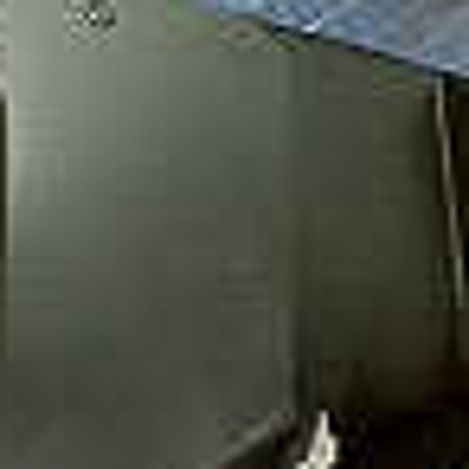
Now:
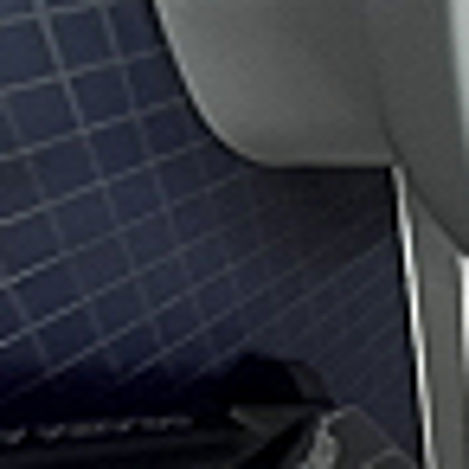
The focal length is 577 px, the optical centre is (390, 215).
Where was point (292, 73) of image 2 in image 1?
out of view
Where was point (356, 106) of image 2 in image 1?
out of view
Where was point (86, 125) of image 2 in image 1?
out of view
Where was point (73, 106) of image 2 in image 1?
out of view
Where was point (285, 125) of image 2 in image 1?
out of view
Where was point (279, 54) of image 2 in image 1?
out of view
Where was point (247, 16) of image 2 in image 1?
out of view
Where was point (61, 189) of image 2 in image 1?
out of view
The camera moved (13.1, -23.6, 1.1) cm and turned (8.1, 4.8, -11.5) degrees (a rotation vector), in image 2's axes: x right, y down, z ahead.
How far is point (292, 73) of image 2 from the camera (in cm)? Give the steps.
In image 1: out of view, so can't triangulate
Depth: about 51.0 cm
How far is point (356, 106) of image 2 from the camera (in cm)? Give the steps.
In image 1: out of view, so can't triangulate
Depth: about 48.9 cm
